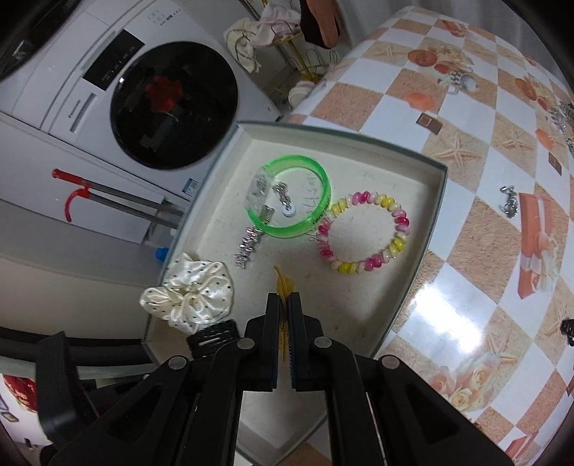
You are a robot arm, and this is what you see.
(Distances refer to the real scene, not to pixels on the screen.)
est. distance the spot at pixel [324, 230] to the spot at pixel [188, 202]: 859mm.
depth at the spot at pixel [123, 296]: 544mm.
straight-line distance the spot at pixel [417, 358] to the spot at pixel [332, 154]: 191mm.
